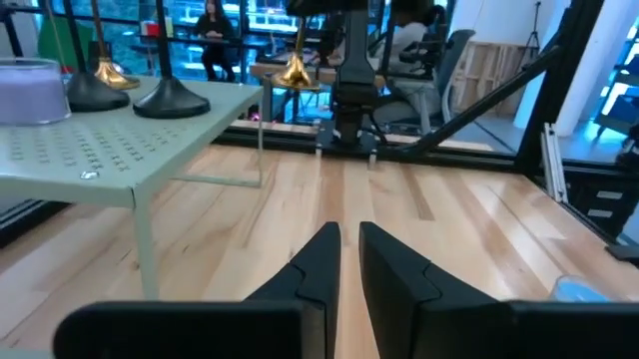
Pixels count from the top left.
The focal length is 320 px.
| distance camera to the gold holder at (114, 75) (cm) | 37.4 |
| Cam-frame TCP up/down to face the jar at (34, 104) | up |
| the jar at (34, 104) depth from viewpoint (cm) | 23.9 |
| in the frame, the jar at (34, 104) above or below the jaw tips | above |
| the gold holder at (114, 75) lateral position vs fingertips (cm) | 25.3 left |
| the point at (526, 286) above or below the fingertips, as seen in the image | below |
